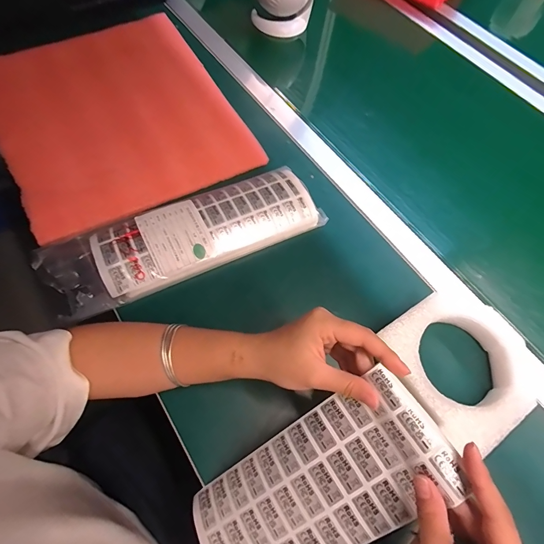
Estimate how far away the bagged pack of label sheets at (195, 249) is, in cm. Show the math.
Opposite edges: (46, 285), (307, 190)
Actual span ≈ 36.2 cm
Span in the image = √((307 - 46)² + (285 - 190)²) = 278 px
Focal length ≈ 330 px
Depth = focal length · actual span / span in the image = 330 · 36.2 / 278 = 43.0 cm
